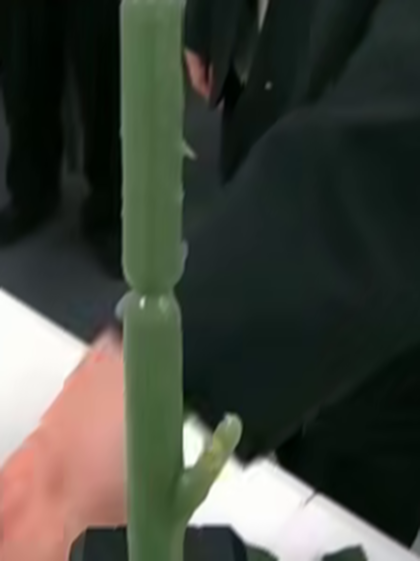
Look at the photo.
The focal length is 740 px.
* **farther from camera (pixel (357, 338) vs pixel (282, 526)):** pixel (282, 526)
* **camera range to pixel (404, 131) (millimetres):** 296
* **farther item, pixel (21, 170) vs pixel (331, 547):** pixel (21, 170)
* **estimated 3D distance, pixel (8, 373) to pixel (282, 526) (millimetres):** 243
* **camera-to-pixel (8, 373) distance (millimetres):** 598
